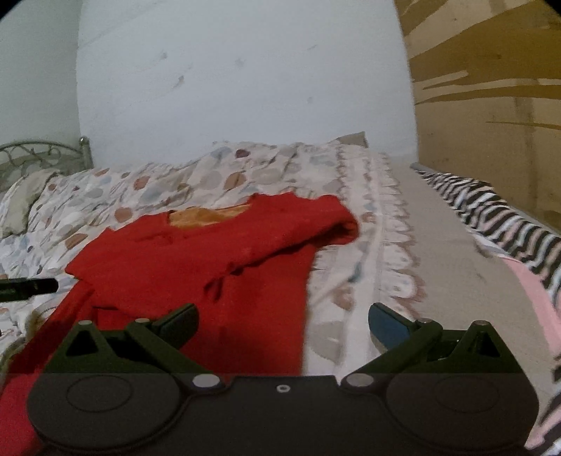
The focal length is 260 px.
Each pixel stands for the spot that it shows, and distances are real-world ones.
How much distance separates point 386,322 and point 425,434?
8.1cm

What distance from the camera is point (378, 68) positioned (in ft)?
3.922

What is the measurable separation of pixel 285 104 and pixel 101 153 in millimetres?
1423

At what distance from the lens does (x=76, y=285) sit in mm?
305

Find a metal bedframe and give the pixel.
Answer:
[41, 154]

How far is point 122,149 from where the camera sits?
155.0 centimetres

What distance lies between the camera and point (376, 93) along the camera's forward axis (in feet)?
4.140

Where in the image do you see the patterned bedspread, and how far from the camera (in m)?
[353, 281], 0.235 m

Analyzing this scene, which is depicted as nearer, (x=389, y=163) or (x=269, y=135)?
(x=389, y=163)

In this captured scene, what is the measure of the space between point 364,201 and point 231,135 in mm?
1250

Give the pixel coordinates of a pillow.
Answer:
(21,203)

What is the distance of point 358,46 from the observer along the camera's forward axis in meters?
1.154

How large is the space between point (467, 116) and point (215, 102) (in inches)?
52.74

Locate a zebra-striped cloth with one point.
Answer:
[491,213]

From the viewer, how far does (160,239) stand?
37.6 cm

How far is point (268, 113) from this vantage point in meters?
1.388

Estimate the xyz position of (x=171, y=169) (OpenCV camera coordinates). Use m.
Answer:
(-0.318, -0.204, 0.674)

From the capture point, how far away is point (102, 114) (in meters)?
1.439

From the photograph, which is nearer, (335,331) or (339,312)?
(335,331)

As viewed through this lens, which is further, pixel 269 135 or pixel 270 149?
pixel 269 135

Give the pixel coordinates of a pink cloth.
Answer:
(546, 314)

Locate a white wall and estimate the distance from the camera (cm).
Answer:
(246,71), 128.8 cm

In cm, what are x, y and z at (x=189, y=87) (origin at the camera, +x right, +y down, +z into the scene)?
(-58.8, -96.2, 134.8)
